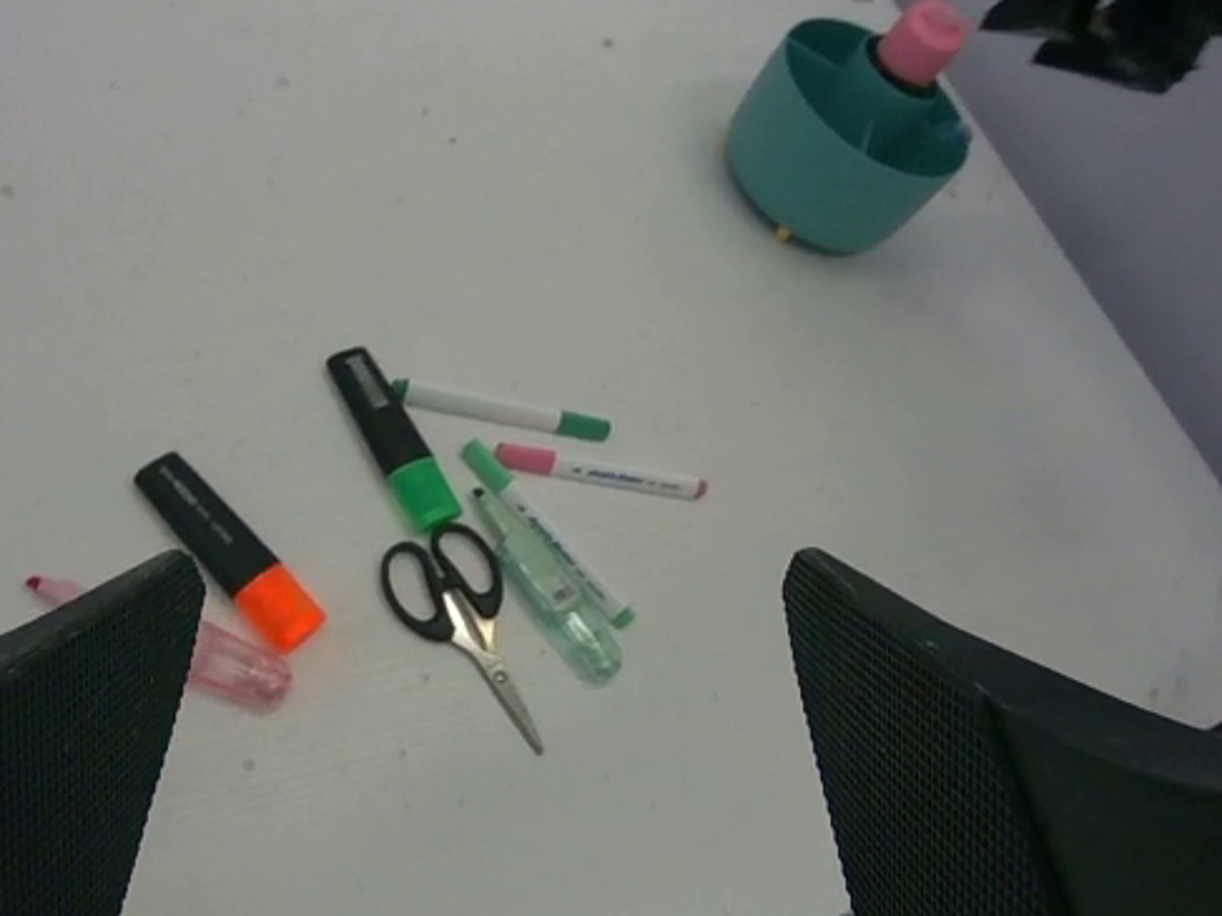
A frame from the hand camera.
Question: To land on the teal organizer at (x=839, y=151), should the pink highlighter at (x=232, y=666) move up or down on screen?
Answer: Up.

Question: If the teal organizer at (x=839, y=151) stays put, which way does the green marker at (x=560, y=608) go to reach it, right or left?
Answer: Right.

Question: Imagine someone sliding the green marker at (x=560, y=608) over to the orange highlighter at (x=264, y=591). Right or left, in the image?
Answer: Left.

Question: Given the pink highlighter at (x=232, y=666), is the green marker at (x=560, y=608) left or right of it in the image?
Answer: Right.

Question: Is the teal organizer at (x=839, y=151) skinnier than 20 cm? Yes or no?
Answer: Yes.

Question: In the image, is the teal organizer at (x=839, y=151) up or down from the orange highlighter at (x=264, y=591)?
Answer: Up.

